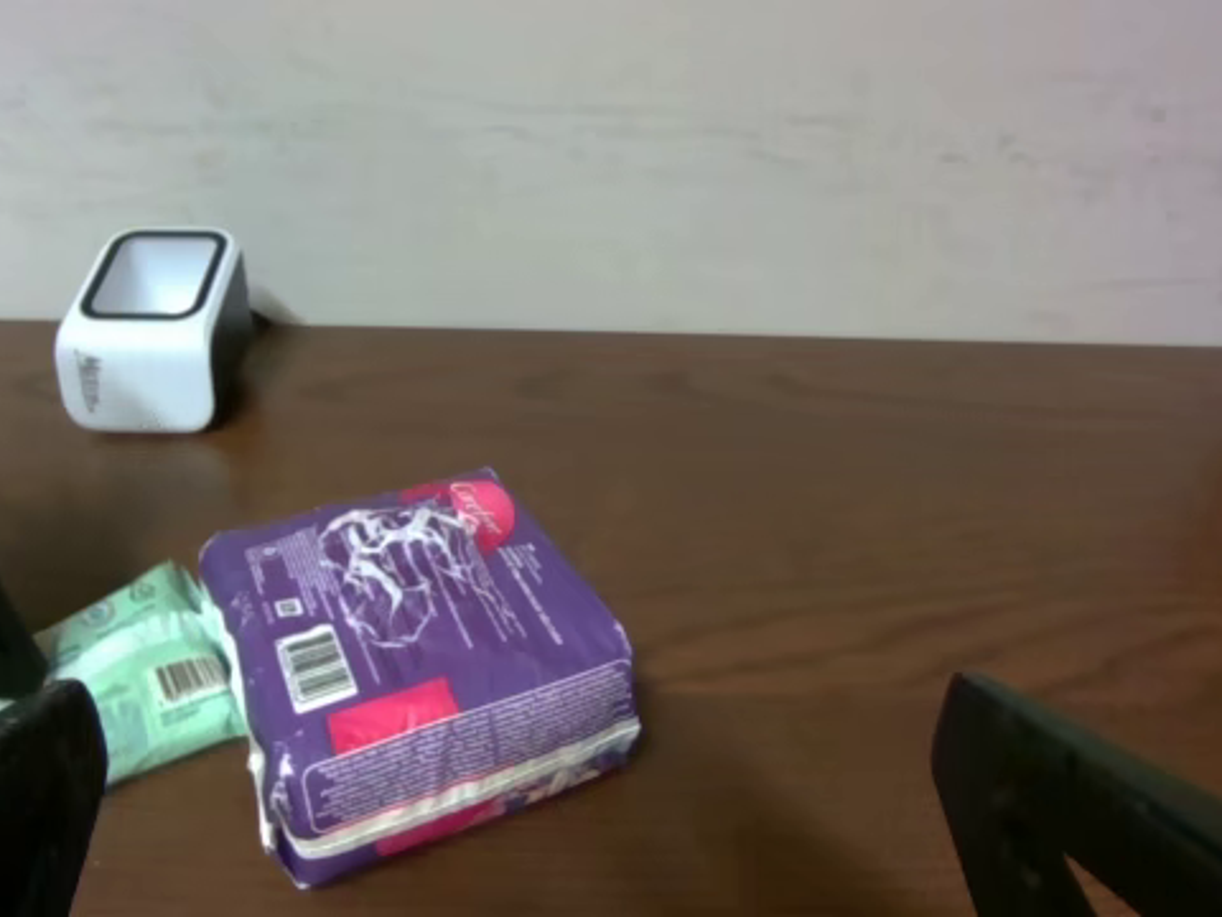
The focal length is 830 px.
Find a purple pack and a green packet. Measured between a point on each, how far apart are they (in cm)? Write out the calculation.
Purple pack: at (439, 653), depth ≈ 24.4 cm
Green packet: at (143, 645), depth ≈ 28.4 cm
Difference in the image plane ≈ 10.6 cm
Depth difference = 28.4 − 24.4 = 4.0 cm
Straight-line distance = √(difference in the image plane² + depth difference²) = √(10.6² + 4.0²) = 11.3 cm
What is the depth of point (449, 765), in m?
0.233
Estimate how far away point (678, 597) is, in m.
0.357
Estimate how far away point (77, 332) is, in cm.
44.1
